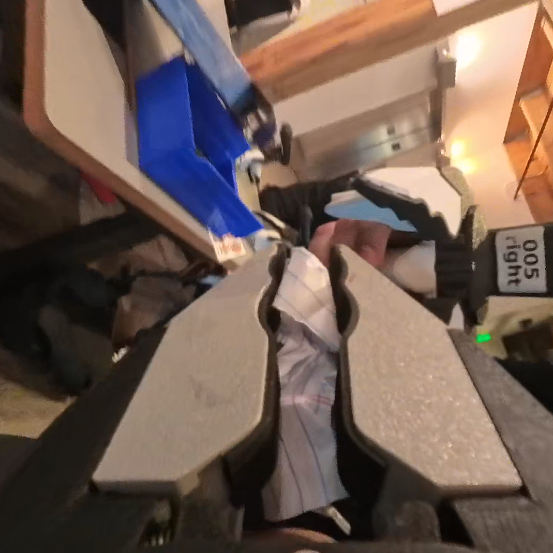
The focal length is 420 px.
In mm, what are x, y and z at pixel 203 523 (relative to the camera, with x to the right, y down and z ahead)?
(-10, 35, 58)

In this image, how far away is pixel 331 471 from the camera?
0.109 meters

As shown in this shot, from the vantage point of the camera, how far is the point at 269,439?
0.075 metres

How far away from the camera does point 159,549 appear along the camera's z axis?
0.174 ft

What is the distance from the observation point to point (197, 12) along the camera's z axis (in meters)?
0.674

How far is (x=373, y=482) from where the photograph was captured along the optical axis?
0.226ft

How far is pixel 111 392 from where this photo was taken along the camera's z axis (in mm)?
81

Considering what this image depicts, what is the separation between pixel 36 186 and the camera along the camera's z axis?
1.454 metres

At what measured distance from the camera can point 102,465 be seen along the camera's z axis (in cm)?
6.8

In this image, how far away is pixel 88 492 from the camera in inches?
2.55

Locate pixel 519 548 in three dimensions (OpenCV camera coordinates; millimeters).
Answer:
(33, 37, 53)
